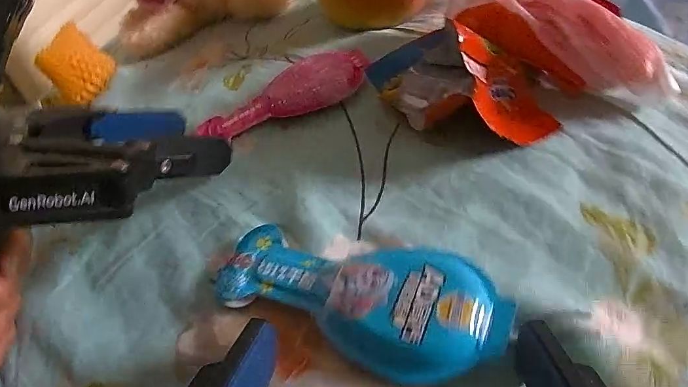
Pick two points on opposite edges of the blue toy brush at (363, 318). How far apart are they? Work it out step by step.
Actual size ≈ 3.8 cm
Edges: (357, 365), (374, 249)
Apparent size = √((374 - 357)² + (365 - 249)²) = 117 px
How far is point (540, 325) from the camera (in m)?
0.11
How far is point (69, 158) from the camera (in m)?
0.11
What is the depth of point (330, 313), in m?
0.12
